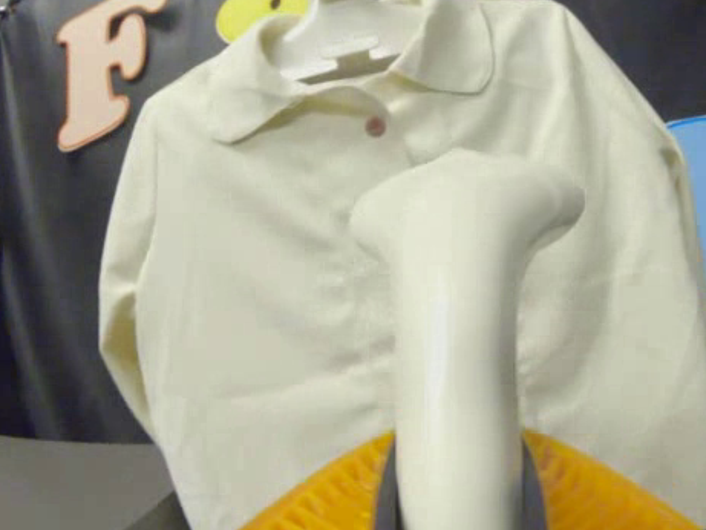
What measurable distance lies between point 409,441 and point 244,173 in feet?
0.909

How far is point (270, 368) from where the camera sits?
0.327 meters

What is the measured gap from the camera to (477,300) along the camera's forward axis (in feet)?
0.432

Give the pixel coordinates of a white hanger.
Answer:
(333, 32)

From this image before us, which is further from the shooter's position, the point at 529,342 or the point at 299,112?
the point at 299,112

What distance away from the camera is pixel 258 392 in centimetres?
32.6

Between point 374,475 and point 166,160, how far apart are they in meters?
0.331

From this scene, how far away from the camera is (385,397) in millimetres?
313

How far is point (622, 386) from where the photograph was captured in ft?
0.955

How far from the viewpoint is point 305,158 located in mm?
346

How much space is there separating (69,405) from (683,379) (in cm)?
85.6

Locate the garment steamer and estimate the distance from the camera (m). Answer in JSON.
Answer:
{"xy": [452, 371], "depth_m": 0.124}

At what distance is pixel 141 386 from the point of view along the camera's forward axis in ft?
1.189

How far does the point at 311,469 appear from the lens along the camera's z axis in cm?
31.2

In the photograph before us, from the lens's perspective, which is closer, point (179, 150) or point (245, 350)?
point (245, 350)

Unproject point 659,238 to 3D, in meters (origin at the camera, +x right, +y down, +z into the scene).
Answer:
(0.208, -0.018, 0.298)

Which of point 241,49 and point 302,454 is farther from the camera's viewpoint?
point 241,49

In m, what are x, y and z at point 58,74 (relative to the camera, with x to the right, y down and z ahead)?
(-0.582, -0.379, 0.766)

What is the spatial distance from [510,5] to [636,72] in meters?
0.398
